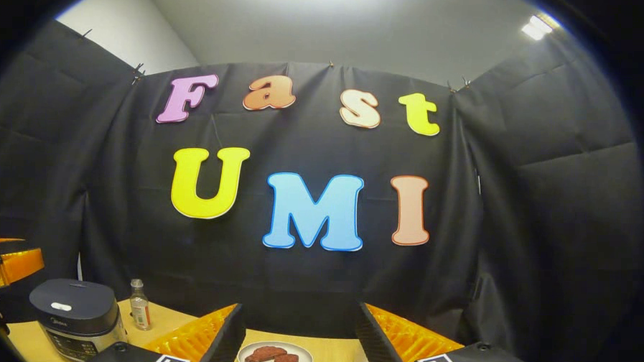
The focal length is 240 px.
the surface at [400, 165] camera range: 0.909m
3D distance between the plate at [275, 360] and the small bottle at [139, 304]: 0.445m
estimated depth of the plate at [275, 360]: 0.409m
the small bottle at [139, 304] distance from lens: 0.419m
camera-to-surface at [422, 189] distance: 0.882m
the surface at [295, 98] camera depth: 0.941m
